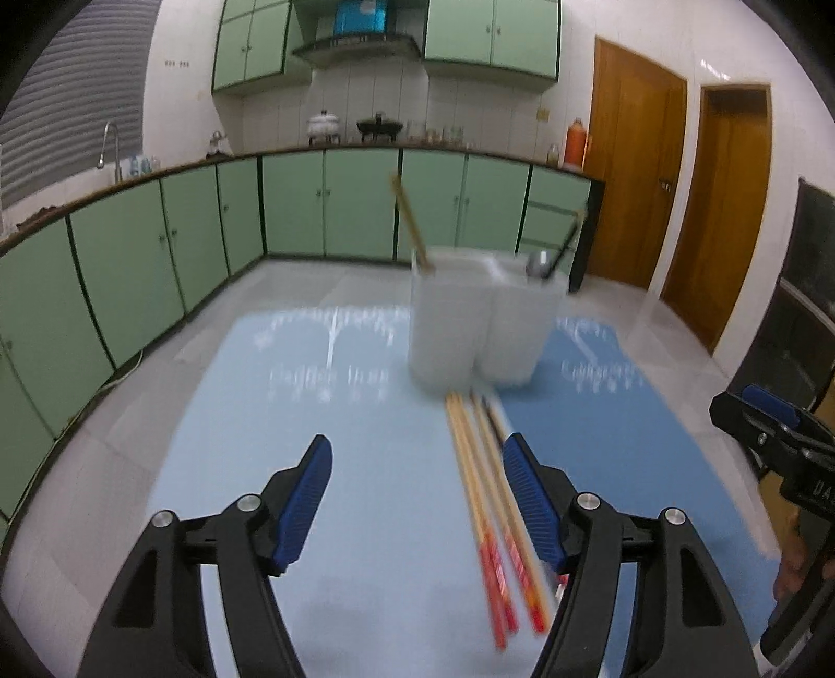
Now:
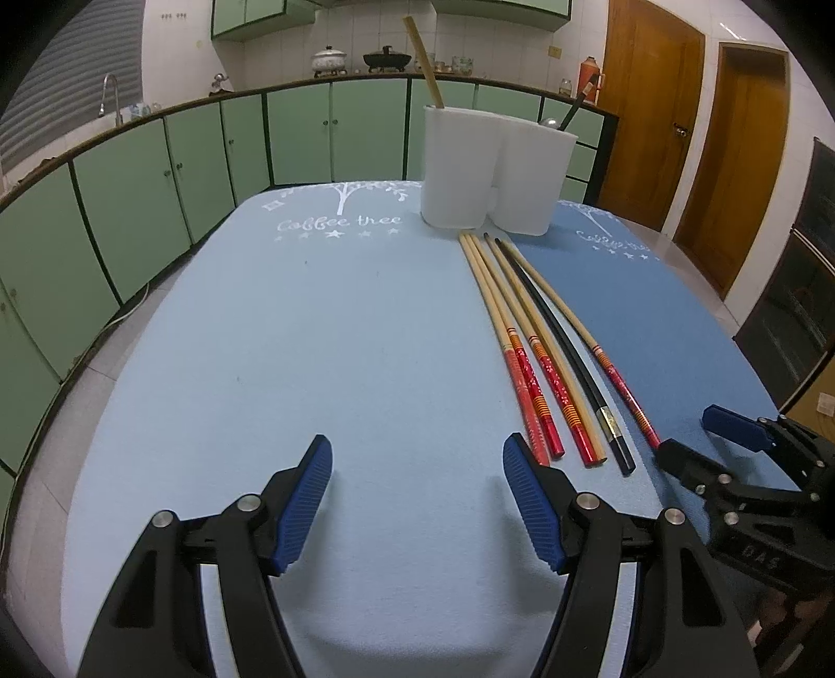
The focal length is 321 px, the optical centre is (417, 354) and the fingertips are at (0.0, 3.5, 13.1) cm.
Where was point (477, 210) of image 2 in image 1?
[463, 367]
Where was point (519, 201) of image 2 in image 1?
[505, 351]
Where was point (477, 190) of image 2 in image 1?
[464, 348]
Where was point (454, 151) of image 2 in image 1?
[441, 318]
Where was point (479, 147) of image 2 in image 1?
[467, 314]
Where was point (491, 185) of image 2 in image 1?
[478, 342]
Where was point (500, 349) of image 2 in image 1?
[475, 544]
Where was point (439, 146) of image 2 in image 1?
[425, 313]
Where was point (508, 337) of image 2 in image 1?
[483, 532]
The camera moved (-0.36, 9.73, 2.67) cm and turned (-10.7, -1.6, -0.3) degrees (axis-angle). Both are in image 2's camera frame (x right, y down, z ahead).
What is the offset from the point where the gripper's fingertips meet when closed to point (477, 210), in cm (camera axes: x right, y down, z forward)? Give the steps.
In image 1: (463, 367)
Lens distortion: too large to triangulate
Depth ≈ 29.5 cm
Right of the camera ≈ 6.0 cm
Down from the camera ≈ -14.4 cm
Offset = (right, down, depth) - fingertips = (6.0, -14.4, 29.5) - (0.0, 3.5, 13.1) = (6.0, -17.9, 16.4) cm
Between the fingers? no
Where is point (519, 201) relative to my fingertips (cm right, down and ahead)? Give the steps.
In image 1: (505, 351)
Lens distortion: too large to triangulate
Depth ≈ 28.8 cm
Right of the camera ≈ 10.3 cm
Down from the camera ≈ -15.7 cm
Offset = (right, down, depth) - fingertips = (10.3, -15.7, 28.8) - (0.0, 3.5, 13.1) = (10.3, -19.2, 15.7) cm
Between the fingers? no
